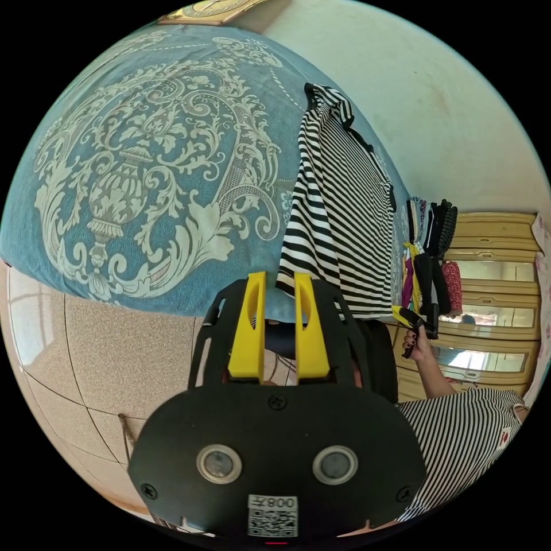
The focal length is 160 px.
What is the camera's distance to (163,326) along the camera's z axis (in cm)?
52.2

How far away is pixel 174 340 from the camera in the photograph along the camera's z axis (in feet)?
1.80

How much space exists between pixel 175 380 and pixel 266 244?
2.415 ft

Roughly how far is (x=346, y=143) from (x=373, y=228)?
0.25m

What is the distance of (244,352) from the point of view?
6.9 cm

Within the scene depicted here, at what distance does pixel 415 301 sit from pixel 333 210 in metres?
0.65

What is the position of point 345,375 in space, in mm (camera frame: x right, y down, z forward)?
(29, 41, 59)

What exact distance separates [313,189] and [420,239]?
1.02m

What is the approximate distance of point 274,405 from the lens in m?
0.05

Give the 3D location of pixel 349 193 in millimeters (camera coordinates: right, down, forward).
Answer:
(154, -190, 300)

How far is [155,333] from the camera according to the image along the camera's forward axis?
0.50 metres

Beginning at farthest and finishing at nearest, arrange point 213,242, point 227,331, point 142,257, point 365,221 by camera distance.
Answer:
1. point 365,221
2. point 213,242
3. point 142,257
4. point 227,331

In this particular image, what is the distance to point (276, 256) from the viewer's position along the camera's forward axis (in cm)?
19.5

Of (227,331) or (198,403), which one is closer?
(198,403)

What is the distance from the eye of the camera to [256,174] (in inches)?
6.99

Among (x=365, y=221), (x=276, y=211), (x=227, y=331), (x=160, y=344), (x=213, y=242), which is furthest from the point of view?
(x=160, y=344)

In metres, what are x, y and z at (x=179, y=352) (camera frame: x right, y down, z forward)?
(-0.413, 0.302, 0.561)

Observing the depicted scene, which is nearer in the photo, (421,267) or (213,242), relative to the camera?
(213,242)

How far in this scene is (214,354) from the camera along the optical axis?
6.7 centimetres

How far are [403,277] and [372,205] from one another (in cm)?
46.6

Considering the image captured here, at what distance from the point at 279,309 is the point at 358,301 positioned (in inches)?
7.70

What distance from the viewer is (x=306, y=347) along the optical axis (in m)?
0.07

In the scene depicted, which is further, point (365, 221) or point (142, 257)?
point (365, 221)
